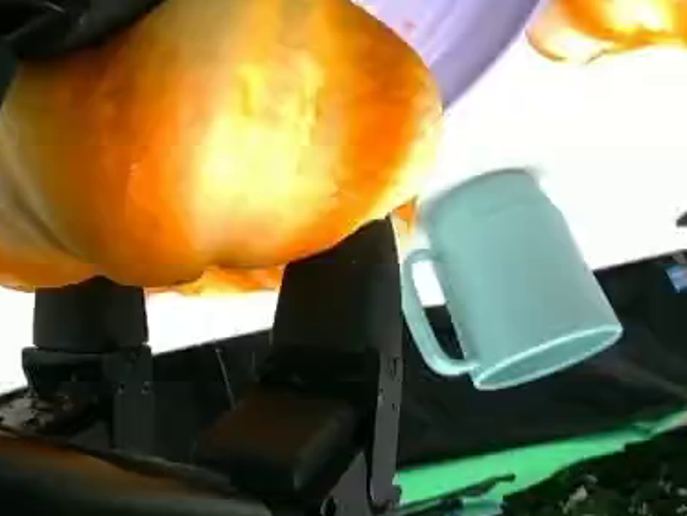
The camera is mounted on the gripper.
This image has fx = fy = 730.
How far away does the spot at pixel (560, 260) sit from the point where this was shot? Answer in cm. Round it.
36 centimeters

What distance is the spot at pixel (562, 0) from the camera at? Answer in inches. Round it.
9 inches

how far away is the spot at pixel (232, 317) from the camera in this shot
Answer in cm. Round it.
44 centimeters

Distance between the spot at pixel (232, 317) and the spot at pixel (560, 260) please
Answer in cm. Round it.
19 centimeters

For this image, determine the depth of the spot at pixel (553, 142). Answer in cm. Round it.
37 centimeters

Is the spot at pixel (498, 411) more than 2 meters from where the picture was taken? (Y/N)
N

